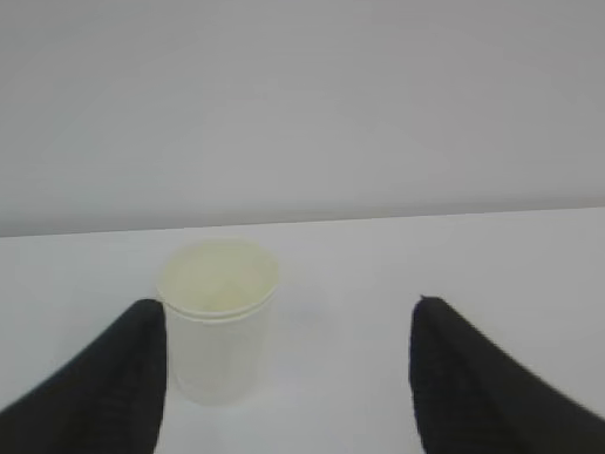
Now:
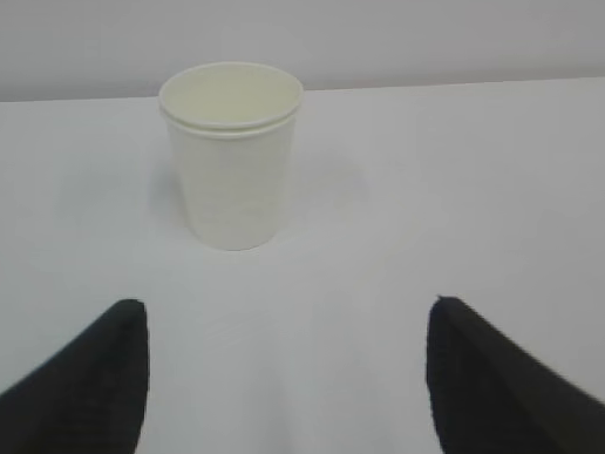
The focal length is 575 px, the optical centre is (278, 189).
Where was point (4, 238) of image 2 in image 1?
[9, 397]
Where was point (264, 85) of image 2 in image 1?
[248, 260]
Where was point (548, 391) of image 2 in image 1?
on the gripper
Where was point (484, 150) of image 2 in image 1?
[447, 293]
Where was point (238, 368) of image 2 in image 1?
out of view
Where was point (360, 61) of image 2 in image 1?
[336, 195]
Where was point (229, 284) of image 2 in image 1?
[214, 446]
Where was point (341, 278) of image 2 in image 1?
[316, 439]
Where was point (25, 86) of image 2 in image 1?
[27, 220]
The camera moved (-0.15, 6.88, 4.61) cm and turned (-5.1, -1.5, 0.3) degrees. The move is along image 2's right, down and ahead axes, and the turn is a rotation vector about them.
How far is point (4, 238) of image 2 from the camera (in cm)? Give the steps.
Same point in image 1: (9, 397)
Lens distortion: small
With the camera's turn undone = (9, 397) rotated by (5.1, 1.5, -0.3) degrees = (35, 340)
Shift in y = 340 - 238 = 102 px
Pixels from centre = 340 - 189 = 151 px
Depth = (focal length * move down - pixels from centre * move ahead) / shift = (575 * 6.88 - 151 * 4.61) / 102 = (3956 - 696.11) / 102 = 3259.89 / 102 = 32.0 cm
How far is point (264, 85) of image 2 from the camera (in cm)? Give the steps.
Same point in image 1: (248, 260)
Lens distortion: small
With the camera's turn undone = (248, 260) rotated by (5.1, 1.5, -0.3) degrees = (263, 209)
Shift in y = 209 - 85 = 124 px
Pixels from centre = 209 - 189 = 20 px
Depth = (focal length * move down - pixels from centre * move ahead) / shift = (575 * 6.88 - 20 * 4.61) / 124 = (3956 - 92.2) / 124 = 3863.8 / 124 = 31.2 cm
